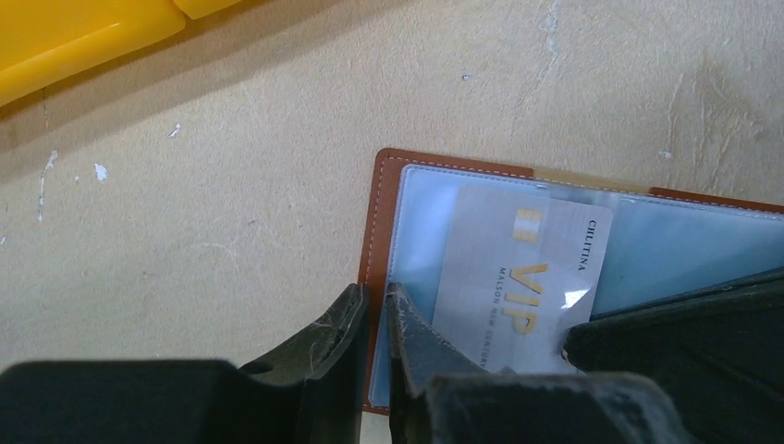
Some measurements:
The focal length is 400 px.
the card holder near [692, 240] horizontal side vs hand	right
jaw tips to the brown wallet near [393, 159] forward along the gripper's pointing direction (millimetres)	41
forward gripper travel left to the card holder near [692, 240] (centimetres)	0.8
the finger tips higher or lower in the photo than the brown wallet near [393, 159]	lower
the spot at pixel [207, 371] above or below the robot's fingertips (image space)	below
